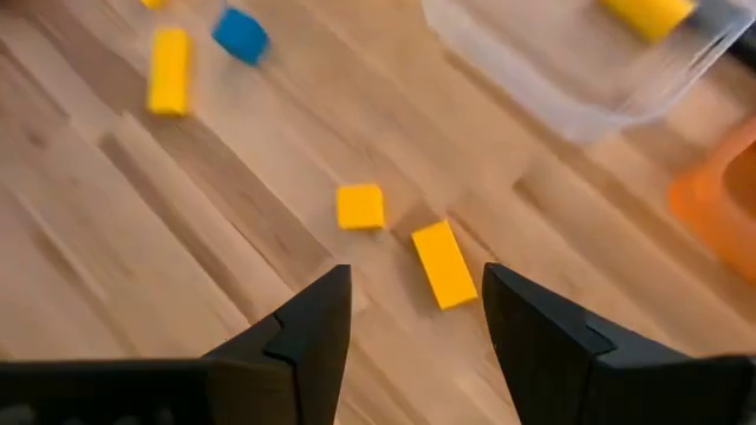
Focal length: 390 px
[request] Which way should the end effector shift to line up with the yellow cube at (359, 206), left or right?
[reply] I'd say left.
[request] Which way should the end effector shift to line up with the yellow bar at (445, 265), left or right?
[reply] I'd say right.
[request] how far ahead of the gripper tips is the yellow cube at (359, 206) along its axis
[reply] 17.1 cm forward.
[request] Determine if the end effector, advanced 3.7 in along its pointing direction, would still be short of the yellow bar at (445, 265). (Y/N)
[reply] Y
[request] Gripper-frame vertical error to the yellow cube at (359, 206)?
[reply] Move 3.9 cm down.
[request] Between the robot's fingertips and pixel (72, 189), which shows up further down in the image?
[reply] In the image, the robot's fingertips appear further down.
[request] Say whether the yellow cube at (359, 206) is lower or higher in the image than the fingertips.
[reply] The yellow cube at (359, 206) is higher in the image.
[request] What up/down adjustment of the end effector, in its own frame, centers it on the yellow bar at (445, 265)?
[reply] It's 8.0 cm down in the gripper's frame.
